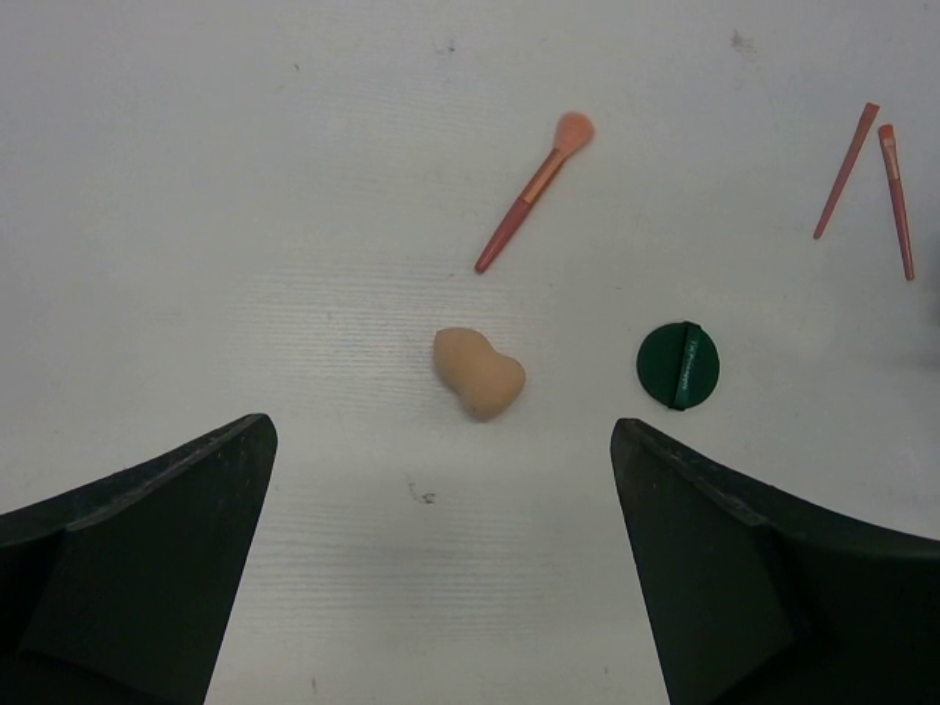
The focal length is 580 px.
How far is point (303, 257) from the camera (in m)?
0.332
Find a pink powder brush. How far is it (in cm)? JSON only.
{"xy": [532, 194], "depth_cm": 34.1}
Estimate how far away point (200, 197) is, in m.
0.330
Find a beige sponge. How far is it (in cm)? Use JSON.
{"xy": [479, 372], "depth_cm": 30.4}
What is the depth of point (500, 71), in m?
0.356
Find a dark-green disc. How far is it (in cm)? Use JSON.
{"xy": [677, 364], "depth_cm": 34.1}
